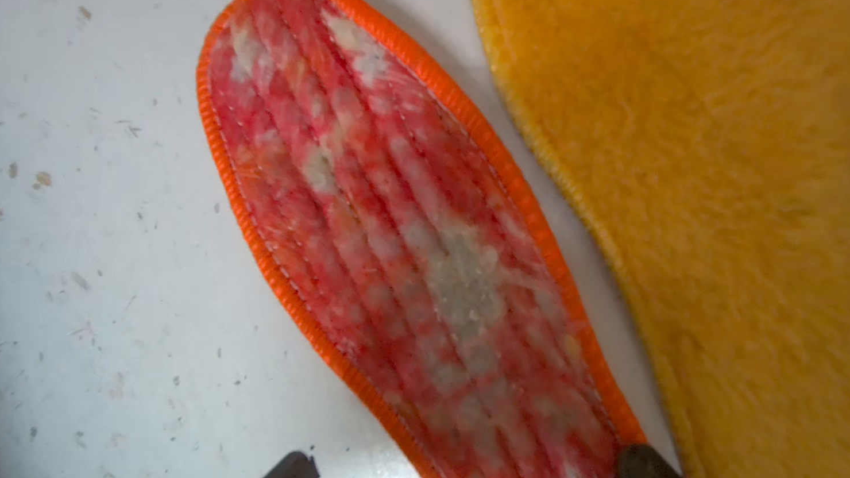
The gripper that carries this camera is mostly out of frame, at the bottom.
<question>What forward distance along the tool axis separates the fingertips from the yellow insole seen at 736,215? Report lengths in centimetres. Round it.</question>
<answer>2 cm.</answer>
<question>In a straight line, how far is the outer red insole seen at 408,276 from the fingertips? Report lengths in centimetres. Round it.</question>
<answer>5 cm.</answer>
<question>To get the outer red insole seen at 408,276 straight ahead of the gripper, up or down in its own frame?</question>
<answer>Up.</answer>
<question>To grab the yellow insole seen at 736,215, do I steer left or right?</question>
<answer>Right.</answer>
